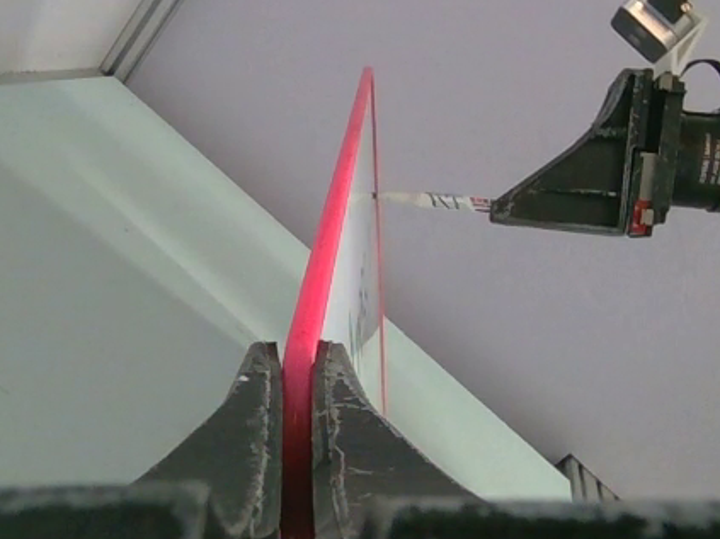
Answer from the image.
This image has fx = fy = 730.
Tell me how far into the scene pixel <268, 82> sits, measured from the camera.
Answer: 33 in
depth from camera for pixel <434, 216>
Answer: 33 in
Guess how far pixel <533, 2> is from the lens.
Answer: 30 in
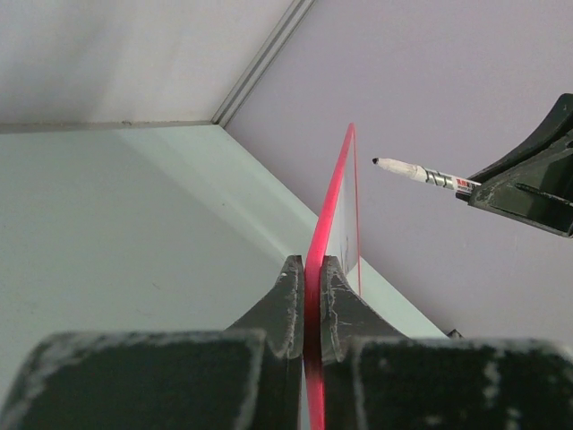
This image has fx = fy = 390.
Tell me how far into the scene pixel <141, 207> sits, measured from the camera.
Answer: 20 in
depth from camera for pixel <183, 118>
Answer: 31 in
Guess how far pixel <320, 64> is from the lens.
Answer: 32 in
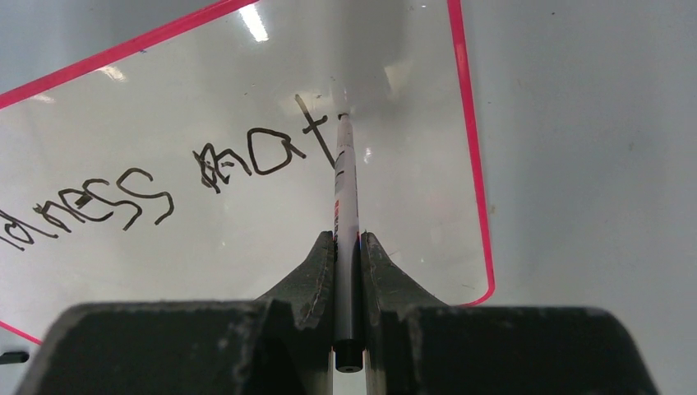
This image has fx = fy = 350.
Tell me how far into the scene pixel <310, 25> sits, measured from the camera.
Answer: 6 in
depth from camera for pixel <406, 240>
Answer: 10 in
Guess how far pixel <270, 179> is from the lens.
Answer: 9 in
